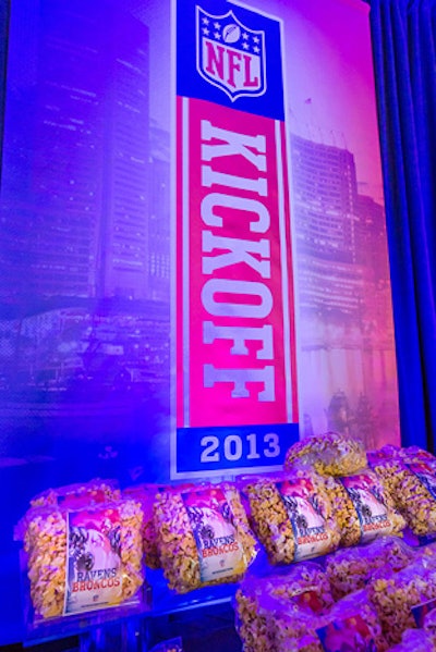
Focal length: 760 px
From the lens, the point at 307,518 is about 139 cm away.
Looking at the point at 303,454 and the bag label at 93,561, what sits nearer the lens is the bag label at 93,561.
Relative to the camera, the point at 109,230 sits at a depth of 175 cm.
The bag label at 93,561 lies at a distance from the point at 307,518 of about 41 cm.
The point at 107,100 lies at a distance from the point at 303,454 of about 94 cm.
